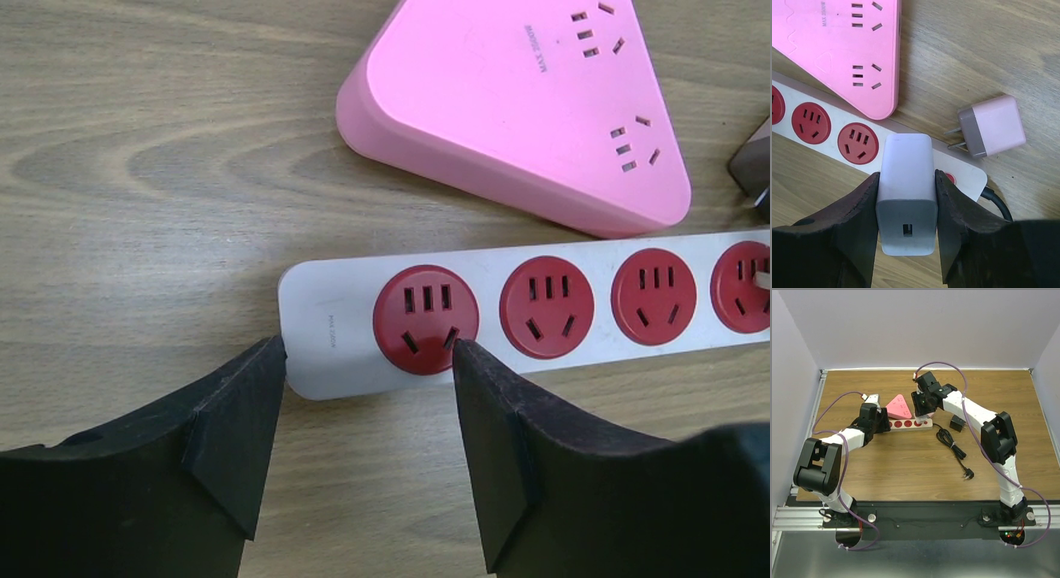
Question: Depth reading at the surface at 324,314? Report lengths in inches. Return JSON.
Answer: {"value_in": 5.9}

Question: Looking at this photo, would you say the surface at 130,118 is nearer to the camera than the surface at 630,365? Return JSON.
Answer: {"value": true}

Question: Does the white power strip at 323,315 fall at a range of less than 8 in from the camera? Return JSON.
Answer: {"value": true}

Question: From the surface at 179,300, how far is the surface at 324,314? Report lengths in inches. Return JSON.
Answer: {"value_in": 2.3}

